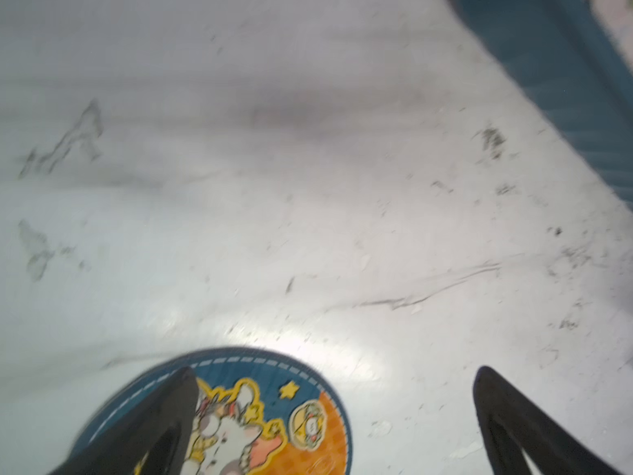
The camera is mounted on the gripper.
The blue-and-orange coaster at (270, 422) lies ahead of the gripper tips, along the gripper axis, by 4.6 cm.
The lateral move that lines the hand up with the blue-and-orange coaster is 4.7 cm to the left.
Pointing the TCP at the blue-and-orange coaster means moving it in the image down.
